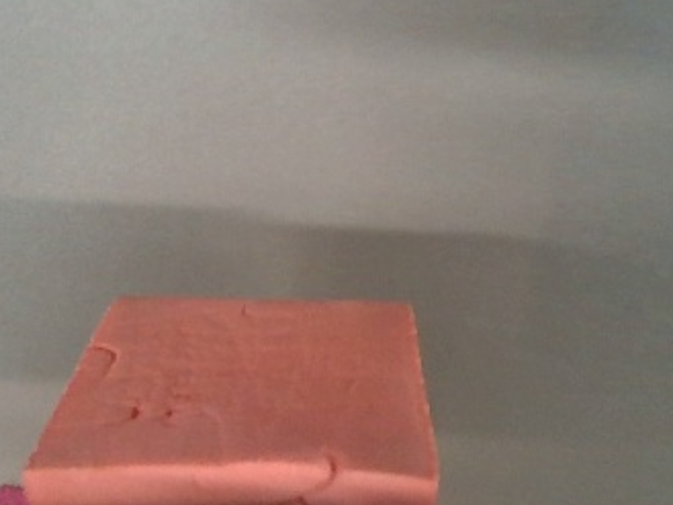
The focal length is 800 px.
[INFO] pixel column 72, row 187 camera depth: 0.227 m
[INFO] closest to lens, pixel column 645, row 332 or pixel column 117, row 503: pixel column 117, row 503
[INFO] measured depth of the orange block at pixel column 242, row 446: 0.118 m
